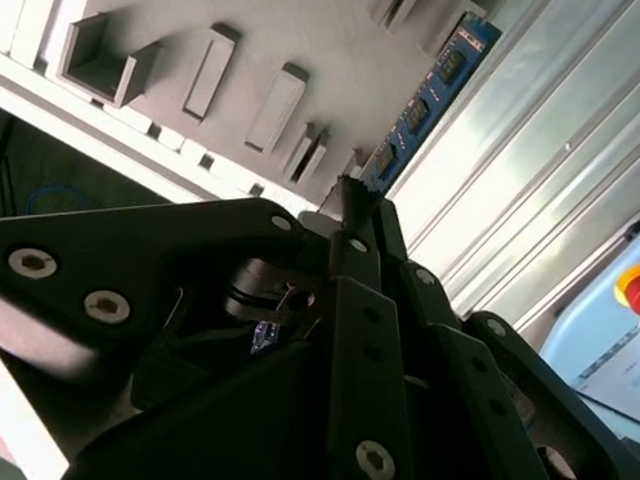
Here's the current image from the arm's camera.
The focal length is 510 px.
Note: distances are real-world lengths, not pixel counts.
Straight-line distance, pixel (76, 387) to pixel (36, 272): 1.8 centimetres.
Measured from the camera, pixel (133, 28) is 30.8 centimetres away.
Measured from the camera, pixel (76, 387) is 7.2 centimetres away.
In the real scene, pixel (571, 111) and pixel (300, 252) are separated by 27.9 centimetres, point to point.
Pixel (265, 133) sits 32.7 centimetres from the camera.
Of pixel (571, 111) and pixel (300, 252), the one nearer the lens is pixel (300, 252).
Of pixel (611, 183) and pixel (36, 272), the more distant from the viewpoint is pixel (611, 183).
